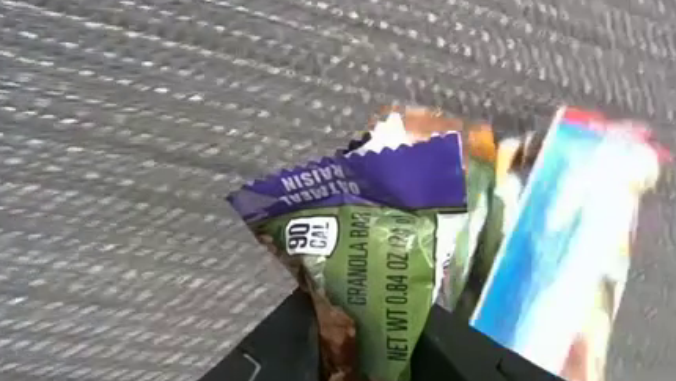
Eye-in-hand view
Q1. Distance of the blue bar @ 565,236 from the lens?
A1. That's 16.1 cm.

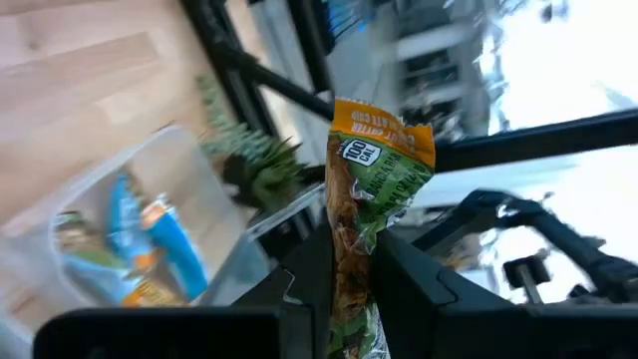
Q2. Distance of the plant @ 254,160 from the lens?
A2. That's 39.6 cm.

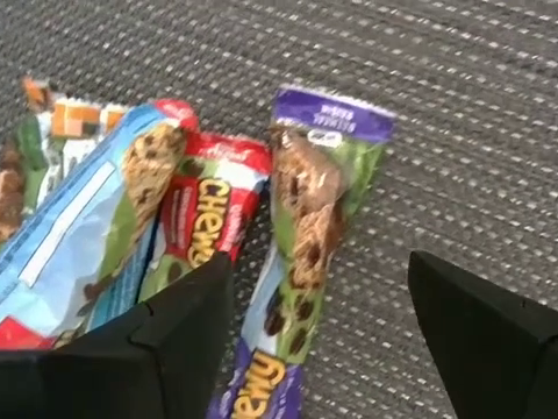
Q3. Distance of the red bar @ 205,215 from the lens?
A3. That's 13.2 cm.

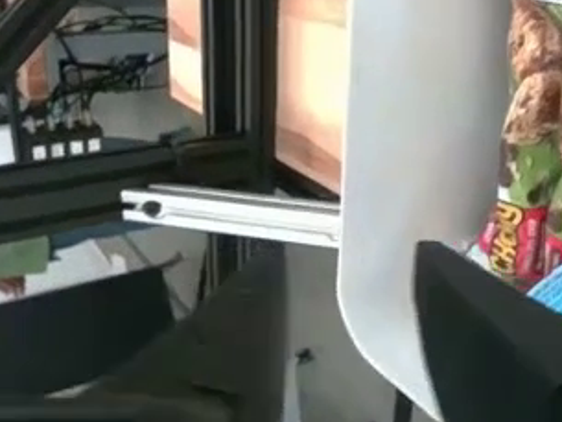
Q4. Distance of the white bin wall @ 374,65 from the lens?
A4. That's 19.0 cm.

